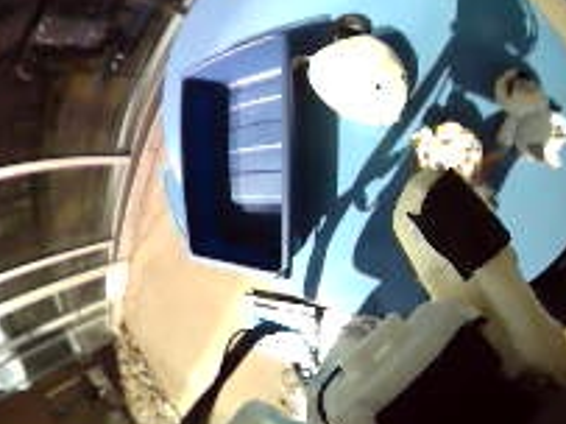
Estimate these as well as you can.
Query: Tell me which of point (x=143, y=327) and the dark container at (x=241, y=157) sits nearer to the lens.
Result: The dark container at (x=241, y=157).
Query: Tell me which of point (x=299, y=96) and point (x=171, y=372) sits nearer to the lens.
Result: Point (x=299, y=96).
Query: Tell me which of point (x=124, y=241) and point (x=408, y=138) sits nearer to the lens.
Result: Point (x=408, y=138).
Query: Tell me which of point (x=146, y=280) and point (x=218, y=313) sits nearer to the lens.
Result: Point (x=218, y=313).
